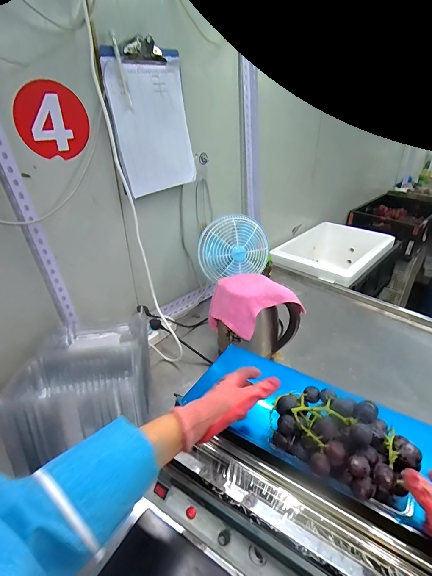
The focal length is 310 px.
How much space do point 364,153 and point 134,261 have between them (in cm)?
162.8

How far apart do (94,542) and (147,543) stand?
133 mm

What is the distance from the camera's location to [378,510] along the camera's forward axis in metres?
0.365

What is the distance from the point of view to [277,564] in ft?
1.190

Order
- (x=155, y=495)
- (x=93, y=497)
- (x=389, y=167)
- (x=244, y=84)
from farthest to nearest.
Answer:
(x=389, y=167) > (x=244, y=84) > (x=155, y=495) > (x=93, y=497)

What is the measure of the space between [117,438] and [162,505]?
0.184m

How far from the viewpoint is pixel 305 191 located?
4.715 feet

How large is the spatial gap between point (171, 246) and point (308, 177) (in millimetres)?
812

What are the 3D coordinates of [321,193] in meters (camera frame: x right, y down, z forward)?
(0.515, -0.461, 1.529)

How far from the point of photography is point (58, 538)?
256 mm

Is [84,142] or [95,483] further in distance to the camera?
[84,142]

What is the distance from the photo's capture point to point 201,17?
76.1 cm

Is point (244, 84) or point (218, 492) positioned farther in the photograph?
point (244, 84)

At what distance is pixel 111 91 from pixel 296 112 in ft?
2.809

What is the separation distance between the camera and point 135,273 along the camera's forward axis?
2.957ft

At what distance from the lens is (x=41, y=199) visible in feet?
2.030

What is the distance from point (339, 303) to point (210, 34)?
2.835 ft

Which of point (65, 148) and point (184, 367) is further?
point (184, 367)

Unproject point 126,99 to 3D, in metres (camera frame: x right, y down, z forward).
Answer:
(-0.194, -0.406, 0.674)

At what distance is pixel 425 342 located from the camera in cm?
88.7

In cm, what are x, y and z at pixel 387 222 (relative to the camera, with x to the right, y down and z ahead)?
(102.0, -38.7, 185.9)

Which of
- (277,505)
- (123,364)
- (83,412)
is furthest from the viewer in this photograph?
(123,364)

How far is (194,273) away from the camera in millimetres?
1062
